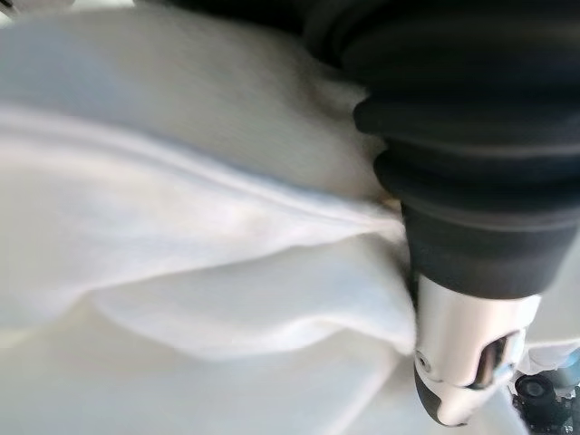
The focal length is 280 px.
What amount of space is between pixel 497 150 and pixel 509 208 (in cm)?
1.3

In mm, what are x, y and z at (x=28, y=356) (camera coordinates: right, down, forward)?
(-78, 36, 81)

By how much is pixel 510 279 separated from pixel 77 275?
0.112 m

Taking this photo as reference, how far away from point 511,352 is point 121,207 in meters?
0.116

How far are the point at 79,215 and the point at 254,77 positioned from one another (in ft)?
0.169

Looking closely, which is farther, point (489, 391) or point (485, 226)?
point (489, 391)

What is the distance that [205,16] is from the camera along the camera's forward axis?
2.39 inches

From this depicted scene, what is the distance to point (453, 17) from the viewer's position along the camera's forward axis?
0.054 meters

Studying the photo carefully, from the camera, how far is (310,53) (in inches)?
2.56

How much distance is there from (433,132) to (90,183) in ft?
0.250

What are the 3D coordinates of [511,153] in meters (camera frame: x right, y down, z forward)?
(0.047, -0.017, 0.062)

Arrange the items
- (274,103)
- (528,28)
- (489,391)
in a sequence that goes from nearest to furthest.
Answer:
(528,28), (274,103), (489,391)

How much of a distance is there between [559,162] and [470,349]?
0.057m

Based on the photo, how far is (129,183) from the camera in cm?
6.3

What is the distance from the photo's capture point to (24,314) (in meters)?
0.077

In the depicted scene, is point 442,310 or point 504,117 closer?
point 504,117

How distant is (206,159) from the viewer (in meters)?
0.064

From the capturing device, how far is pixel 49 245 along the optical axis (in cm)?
6.8

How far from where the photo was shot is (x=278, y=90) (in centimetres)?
6.7

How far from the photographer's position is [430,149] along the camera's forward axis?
6.4 cm

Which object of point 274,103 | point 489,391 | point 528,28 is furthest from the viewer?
point 489,391

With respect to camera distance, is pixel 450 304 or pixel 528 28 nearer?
pixel 528 28

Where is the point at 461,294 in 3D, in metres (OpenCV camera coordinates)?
(0.047, 0.018, 0.080)
